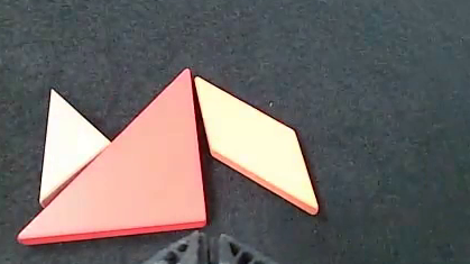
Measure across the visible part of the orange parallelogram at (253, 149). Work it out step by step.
Physical span ~ 2.7 cm
Opposite edges: (240, 172), (272, 118)
Span in the image = sqrt((272 - 240)**2 + (172 - 118)**2) = 63 px
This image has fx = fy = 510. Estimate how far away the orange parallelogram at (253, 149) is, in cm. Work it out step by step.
Distance from the camera = focal length * physical span / span in the image = 510 * 2.7 / 63 = 21.9 cm
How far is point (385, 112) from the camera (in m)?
0.221
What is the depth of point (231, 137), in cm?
20.9
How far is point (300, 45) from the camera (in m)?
0.232
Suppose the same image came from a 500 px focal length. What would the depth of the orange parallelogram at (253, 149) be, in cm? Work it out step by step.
Distance from the camera = focal length * physical span / span in the image = 500 * 2.7 / 63 = 21.4 cm
